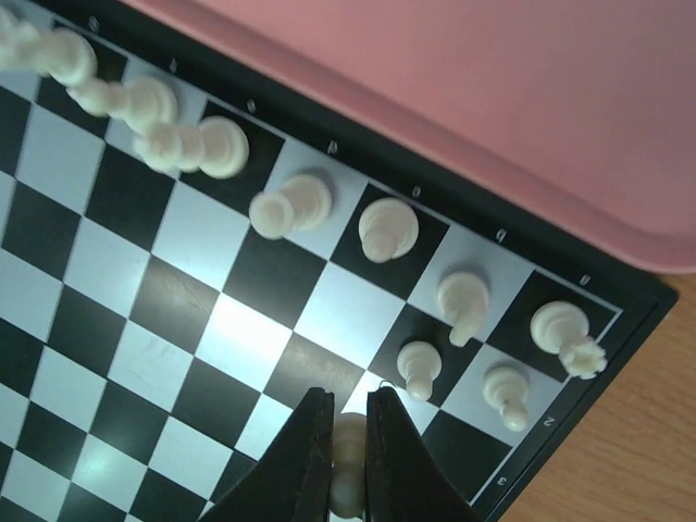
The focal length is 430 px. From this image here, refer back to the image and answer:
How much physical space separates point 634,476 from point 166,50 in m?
0.243

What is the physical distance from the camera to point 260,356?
168mm

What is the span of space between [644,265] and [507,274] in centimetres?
4.3

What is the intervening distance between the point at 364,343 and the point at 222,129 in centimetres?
9.0

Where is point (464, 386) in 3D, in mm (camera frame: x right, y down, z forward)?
(43, 47, 158)

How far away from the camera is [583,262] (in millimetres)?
140

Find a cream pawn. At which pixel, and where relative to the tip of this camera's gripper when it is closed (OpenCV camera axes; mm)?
(348, 442), offset (-1, 3, -10)

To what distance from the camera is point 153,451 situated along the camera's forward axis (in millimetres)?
190

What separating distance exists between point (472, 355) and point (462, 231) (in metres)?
0.046

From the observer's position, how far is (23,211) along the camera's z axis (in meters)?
0.171

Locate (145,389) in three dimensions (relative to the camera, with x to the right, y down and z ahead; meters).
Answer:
(-0.088, 0.056, 0.182)

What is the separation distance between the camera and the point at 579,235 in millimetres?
140

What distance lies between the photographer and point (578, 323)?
0.137m

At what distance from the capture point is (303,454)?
0.209ft

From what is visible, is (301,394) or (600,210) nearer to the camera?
(600,210)

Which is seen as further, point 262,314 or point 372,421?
point 262,314

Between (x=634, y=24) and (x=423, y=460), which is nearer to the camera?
(x=423, y=460)

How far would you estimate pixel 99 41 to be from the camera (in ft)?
0.488
